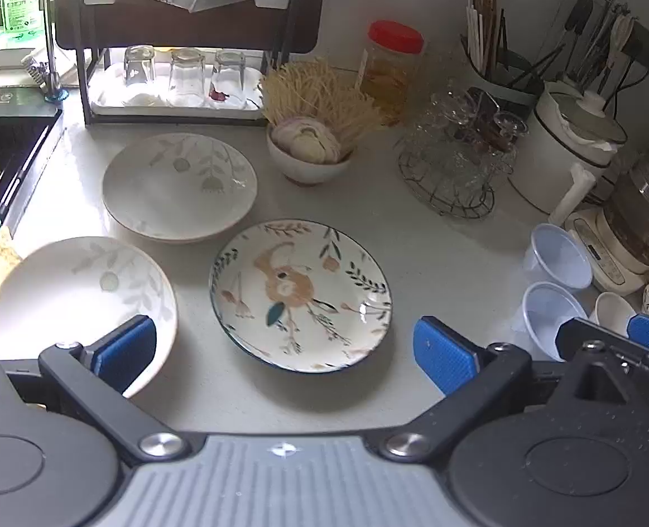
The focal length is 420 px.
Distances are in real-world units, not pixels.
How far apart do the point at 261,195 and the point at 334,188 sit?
103mm

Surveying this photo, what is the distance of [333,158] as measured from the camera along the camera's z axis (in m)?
0.481

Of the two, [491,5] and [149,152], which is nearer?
[149,152]

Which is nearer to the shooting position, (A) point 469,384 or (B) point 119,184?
(A) point 469,384

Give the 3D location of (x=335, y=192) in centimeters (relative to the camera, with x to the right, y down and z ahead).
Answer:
(1.5, -9.4, 55.6)

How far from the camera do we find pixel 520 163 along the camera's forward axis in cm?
65.8

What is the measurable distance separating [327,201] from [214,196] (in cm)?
14.6

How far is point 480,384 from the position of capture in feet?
0.272

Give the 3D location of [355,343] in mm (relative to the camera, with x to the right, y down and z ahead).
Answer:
(31, 80, 412)

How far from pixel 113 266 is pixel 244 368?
0.548 feet

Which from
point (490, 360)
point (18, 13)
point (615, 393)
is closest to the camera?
point (615, 393)

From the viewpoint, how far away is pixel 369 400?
39.2 centimetres

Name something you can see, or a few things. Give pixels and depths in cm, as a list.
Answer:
- white leaf-print plate [74, 297]: 36.5 cm
- pale counter [444, 252]: 54.1 cm
- bird motif [301, 294]: 43.6 cm

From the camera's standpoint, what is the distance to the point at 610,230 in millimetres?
590

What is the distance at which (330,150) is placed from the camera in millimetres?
473

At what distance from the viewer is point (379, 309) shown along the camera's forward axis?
0.432 m

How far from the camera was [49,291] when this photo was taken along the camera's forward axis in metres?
0.352

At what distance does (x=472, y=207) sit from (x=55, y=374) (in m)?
0.616
